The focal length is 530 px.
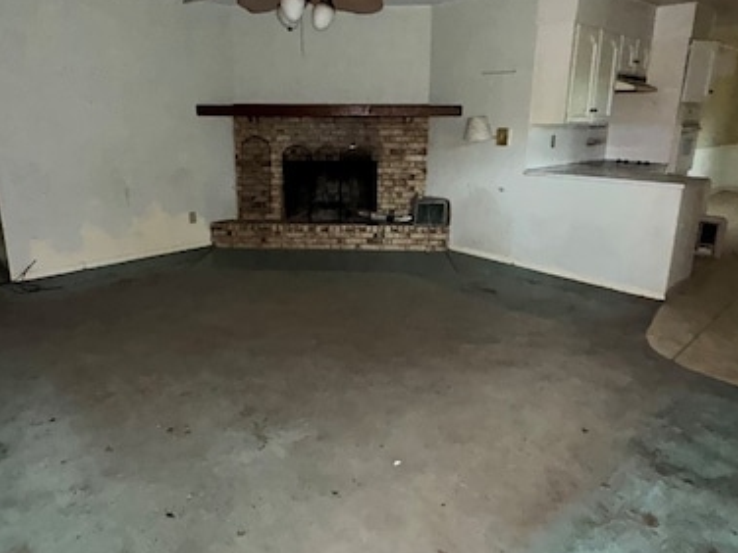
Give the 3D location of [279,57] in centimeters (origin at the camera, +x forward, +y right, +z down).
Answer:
(507, -89, -218)

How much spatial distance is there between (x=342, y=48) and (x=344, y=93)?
0.43m

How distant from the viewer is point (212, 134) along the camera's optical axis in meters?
5.12

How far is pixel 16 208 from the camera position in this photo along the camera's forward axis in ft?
13.2

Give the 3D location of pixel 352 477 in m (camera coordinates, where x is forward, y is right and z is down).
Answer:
(2.12, -0.07, 0.77)

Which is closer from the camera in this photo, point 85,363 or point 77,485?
point 77,485

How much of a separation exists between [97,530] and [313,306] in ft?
7.05

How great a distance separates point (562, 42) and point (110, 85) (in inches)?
147

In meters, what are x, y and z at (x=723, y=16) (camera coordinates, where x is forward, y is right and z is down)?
(5.48, 3.64, -2.70)

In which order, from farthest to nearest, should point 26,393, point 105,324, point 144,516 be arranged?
point 105,324 → point 26,393 → point 144,516

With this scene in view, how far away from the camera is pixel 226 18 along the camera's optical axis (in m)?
4.91

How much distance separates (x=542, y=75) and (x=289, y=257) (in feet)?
8.94

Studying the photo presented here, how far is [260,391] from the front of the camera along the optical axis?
269cm

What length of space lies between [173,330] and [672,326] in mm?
3199

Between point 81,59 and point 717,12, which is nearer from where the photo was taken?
point 81,59

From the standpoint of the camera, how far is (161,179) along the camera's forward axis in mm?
4871

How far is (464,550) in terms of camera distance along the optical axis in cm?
181

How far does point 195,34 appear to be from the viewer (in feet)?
15.6

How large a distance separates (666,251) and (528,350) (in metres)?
1.59

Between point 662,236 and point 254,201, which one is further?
point 254,201

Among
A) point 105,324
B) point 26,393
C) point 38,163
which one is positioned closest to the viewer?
point 26,393

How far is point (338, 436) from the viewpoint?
7.74 feet

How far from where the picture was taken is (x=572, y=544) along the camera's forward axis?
185 cm
